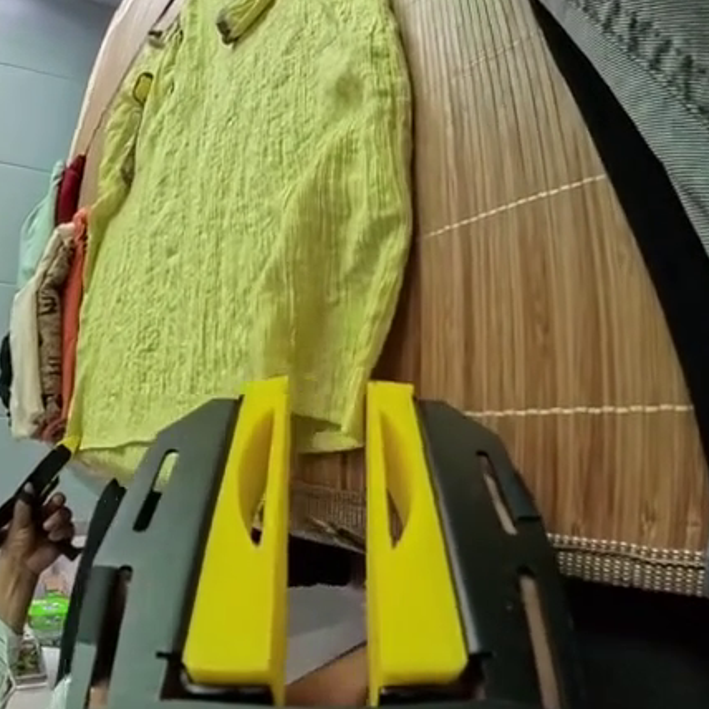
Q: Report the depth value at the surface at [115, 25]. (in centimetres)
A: 132.0 centimetres
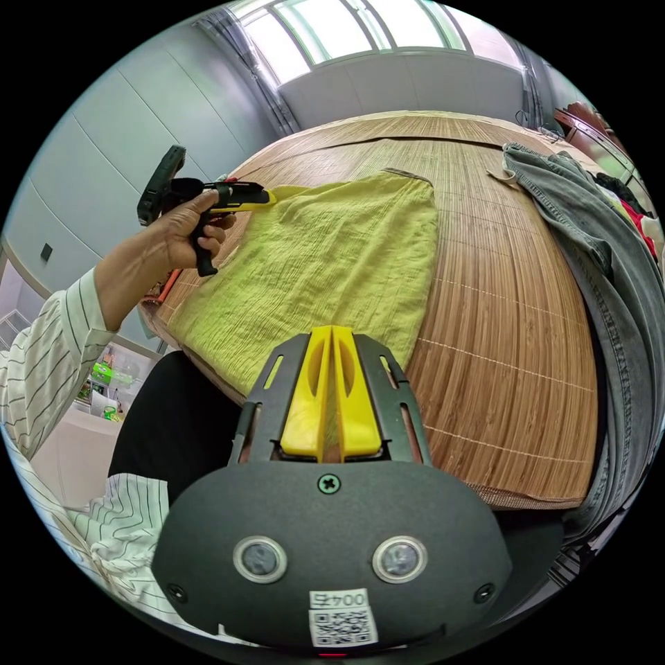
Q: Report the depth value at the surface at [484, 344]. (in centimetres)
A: 14.1 centimetres
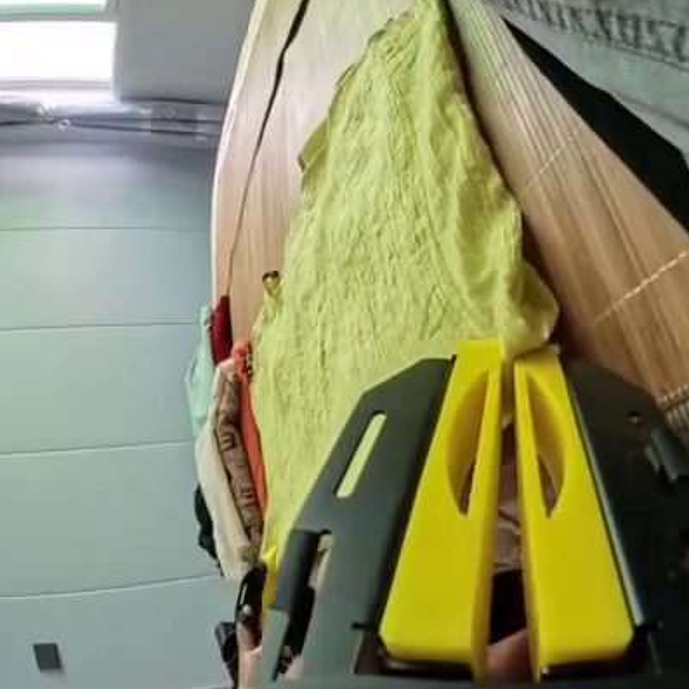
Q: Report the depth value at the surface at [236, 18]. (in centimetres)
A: 213.8 centimetres
